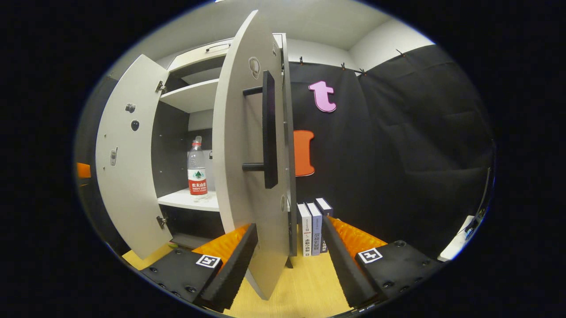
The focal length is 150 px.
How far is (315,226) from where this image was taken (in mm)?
491

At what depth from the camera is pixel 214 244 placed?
0.292ft

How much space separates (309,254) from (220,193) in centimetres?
61.7

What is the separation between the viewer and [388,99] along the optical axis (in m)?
0.700

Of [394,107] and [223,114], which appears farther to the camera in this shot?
[394,107]

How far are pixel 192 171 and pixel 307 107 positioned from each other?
2.619 ft

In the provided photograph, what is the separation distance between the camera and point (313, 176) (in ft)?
2.911

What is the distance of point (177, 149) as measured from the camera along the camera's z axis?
20.79 inches

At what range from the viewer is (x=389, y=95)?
0.678 metres

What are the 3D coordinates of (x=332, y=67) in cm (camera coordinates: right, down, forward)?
(40.3, -89.5, 87.6)

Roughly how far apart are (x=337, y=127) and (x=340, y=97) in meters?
0.277

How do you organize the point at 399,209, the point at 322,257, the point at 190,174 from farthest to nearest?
the point at 399,209 > the point at 322,257 > the point at 190,174

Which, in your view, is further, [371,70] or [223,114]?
[371,70]

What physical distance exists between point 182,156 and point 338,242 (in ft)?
2.401

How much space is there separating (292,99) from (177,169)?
0.828 metres

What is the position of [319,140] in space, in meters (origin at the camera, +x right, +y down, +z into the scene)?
(0.227, -0.160, 0.879)

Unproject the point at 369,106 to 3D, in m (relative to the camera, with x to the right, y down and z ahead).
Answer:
(0.666, -0.495, 0.867)

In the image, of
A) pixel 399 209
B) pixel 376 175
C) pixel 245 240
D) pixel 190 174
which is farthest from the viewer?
pixel 376 175

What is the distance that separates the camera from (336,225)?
0.118 metres

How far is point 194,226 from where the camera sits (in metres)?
0.540

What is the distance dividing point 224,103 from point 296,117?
2.639 feet

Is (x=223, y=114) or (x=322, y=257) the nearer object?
(x=223, y=114)

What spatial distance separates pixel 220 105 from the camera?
12.2cm
